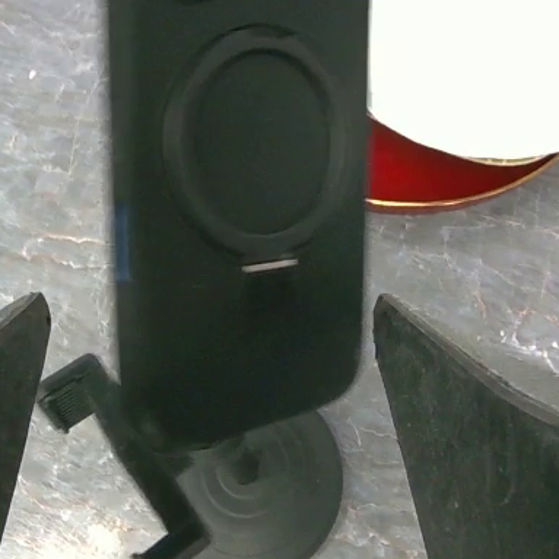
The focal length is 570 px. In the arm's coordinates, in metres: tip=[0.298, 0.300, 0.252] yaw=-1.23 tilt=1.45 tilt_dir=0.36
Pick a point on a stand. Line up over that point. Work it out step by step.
Stand: pixel (247, 507)
Spot straight below the gripper: (210, 310)
Error right in the image: about -0.013 m (measured in the arm's xy plane; from this camera angle, the point appears right of the landing spot)
Error up in the image: about -0.019 m
Image right, in the arm's axes = (cos(yaw), sin(yaw)) = (cos(-1.23), sin(-1.23)) = (0.334, -0.942)
Image up, in the arm's axes = (-sin(yaw), cos(yaw)) = (0.942, 0.334)
Move = error right * image right + error up * image up = -0.013 * (0.334, -0.942) + (-0.019) * (0.942, 0.334) = (-0.022, 0.006) m
Goal = tip + move = (0.298, 0.300) + (-0.022, 0.006) = (0.276, 0.306) m
Distance to move = sqrt((-0.022)^2 + 0.006^2) = 0.023 m
Lined up before moving (within 0.02 m)? 0.023 >= 0.02, so no
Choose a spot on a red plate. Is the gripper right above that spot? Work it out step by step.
Red plate: pixel (413, 177)
Spot straight below the gripper: (210, 310)
Error right in the image: about 0.121 m
Error up in the image: about 0.201 m
Image right, in the arm's axes = (cos(yaw), sin(yaw)) = (cos(-1.23), sin(-1.23)) = (0.334, -0.942)
Image up, in the arm's axes = (-sin(yaw), cos(yaw)) = (0.942, 0.334)
Move = error right * image right + error up * image up = 0.121 * (0.334, -0.942) + 0.201 * (0.942, 0.334) = (0.230, -0.047) m
Goal = tip + move = (0.298, 0.300) + (0.230, -0.047) = (0.528, 0.253) m
Distance to move = sqrt(0.230^2 + (-0.047)^2) = 0.235 m
Lined up (within 0.02 m)? 0.235 >= 0.02, so no
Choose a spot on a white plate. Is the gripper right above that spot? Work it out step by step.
White plate: pixel (510, 54)
Spot straight below the gripper: (210, 310)
Error right in the image: about 0.205 m
Error up in the image: about 0.284 m
Image right, in the arm's axes = (cos(yaw), sin(yaw)) = (cos(-1.23), sin(-1.23)) = (0.334, -0.942)
Image up, in the arm's axes = (-sin(yaw), cos(yaw)) = (0.942, 0.334)
Move = error right * image right + error up * image up = 0.205 * (0.334, -0.942) + 0.284 * (0.942, 0.334) = (0.336, -0.098) m
Goal = tip + move = (0.298, 0.300) + (0.336, -0.098) = (0.634, 0.202) m
Distance to move = sqrt(0.336^2 + (-0.098)^2) = 0.350 m
Lined up (within 0.02 m)? 0.350 >= 0.02, so no
